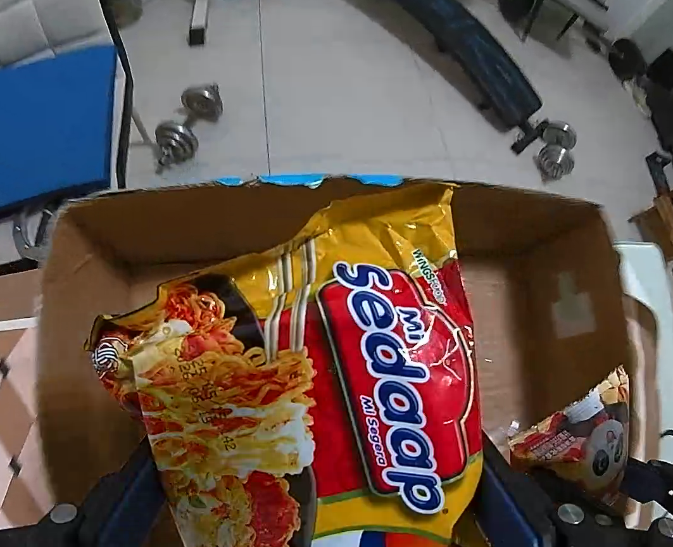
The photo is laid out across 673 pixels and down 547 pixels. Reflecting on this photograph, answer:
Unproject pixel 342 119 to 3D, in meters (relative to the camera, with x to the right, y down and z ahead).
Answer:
(0.026, -0.514, 1.223)

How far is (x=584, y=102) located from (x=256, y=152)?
1643 mm

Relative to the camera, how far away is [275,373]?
0.084 m

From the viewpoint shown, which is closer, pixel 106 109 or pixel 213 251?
pixel 213 251

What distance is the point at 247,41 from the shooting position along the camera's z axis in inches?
50.63

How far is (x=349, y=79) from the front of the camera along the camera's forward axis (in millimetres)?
1286

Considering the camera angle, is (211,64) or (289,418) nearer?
(289,418)

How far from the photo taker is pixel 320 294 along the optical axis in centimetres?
8.9

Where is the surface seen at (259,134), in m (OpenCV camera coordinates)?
(-0.238, -0.447, 1.163)

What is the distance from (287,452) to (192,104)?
49.84 inches

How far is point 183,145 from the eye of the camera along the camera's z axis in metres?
1.053

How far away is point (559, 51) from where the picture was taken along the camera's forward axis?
1647 millimetres

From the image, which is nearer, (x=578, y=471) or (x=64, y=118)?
(x=578, y=471)

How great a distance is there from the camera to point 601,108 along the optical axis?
157.4 centimetres

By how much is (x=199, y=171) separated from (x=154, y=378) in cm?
113.0

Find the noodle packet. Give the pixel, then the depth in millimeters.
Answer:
[343,420], 81 millimeters

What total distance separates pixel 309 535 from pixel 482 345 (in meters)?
0.257

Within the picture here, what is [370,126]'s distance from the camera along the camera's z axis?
1232 mm
